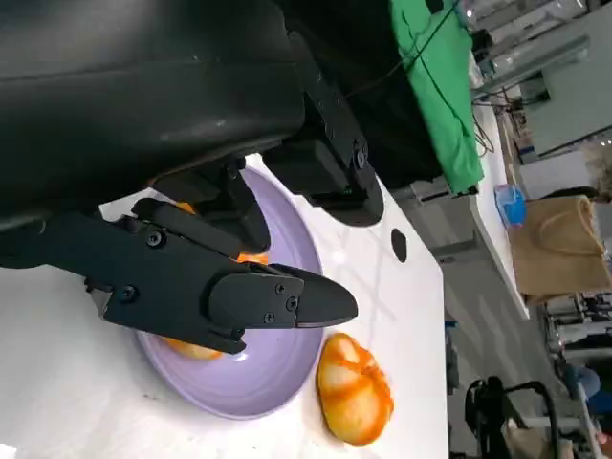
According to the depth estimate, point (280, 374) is 32 cm from the camera.
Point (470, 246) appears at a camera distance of 113 cm.
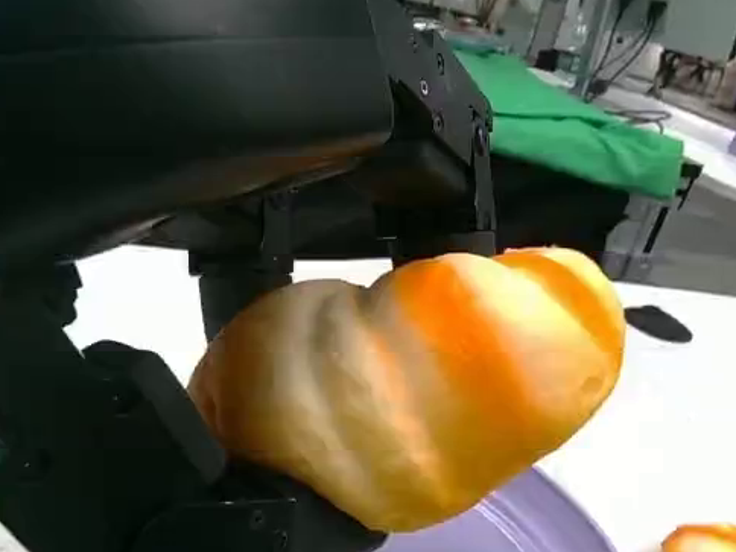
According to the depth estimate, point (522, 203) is 73 cm from the camera.
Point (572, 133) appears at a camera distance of 72 cm.
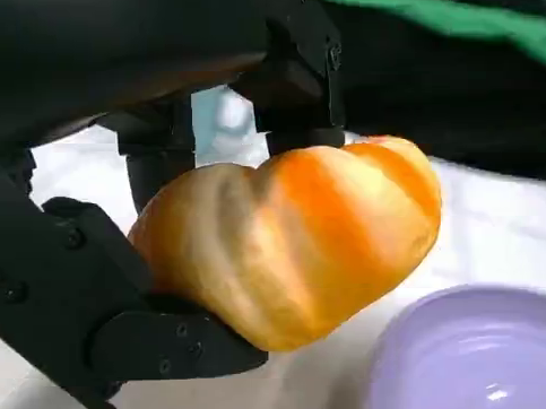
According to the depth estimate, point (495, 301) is 23 cm from the camera.
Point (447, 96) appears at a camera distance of 63 cm.
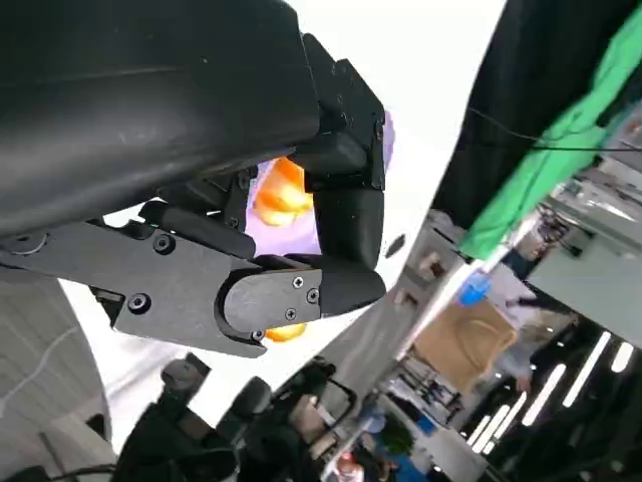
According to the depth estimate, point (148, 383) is 40 cm from the camera.
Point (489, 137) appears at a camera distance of 79 cm.
